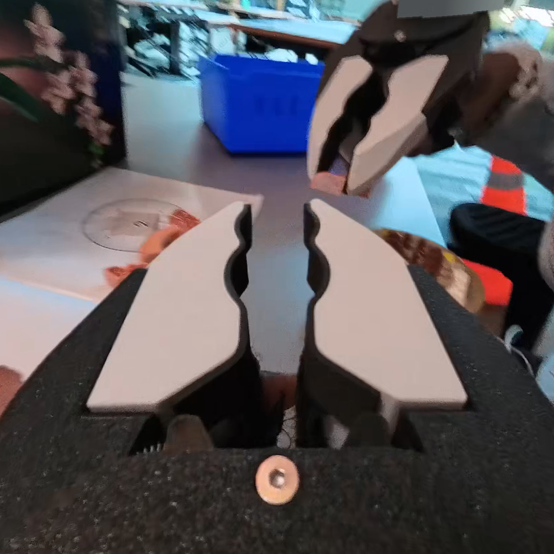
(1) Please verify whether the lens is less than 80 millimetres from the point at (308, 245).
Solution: No
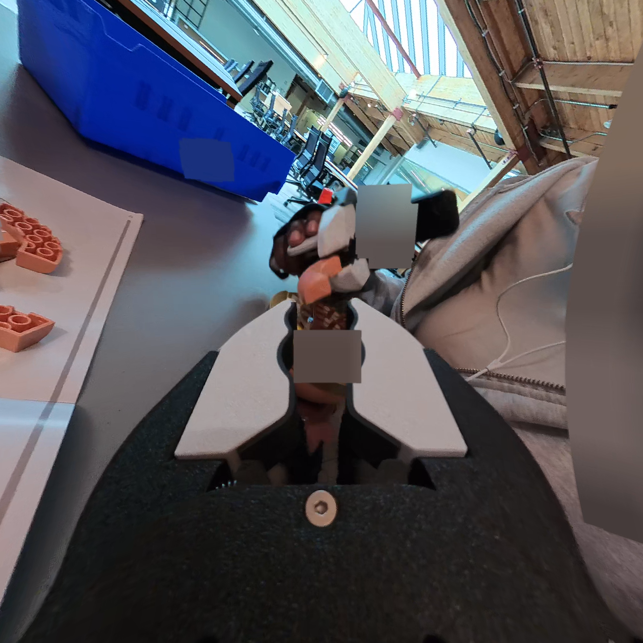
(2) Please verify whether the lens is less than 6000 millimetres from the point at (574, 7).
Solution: Yes
